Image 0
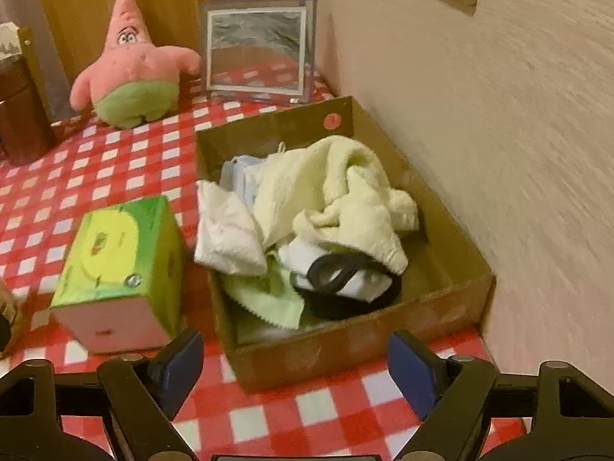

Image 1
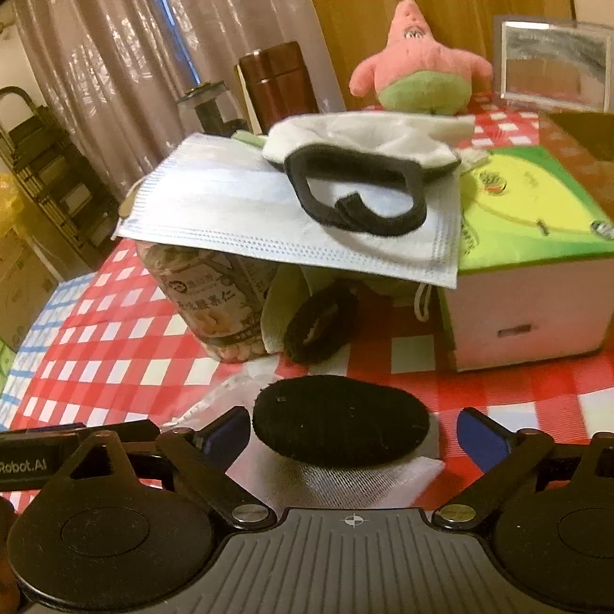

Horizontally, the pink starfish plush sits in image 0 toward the left.
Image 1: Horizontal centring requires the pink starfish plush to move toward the left.
